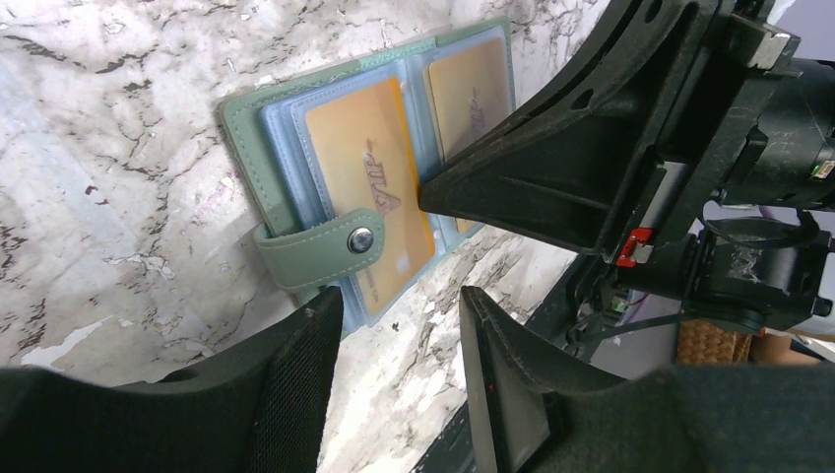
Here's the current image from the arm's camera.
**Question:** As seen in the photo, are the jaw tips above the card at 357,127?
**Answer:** no

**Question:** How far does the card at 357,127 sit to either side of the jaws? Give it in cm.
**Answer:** 1.6 to the left

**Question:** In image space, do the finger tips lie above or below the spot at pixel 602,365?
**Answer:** above

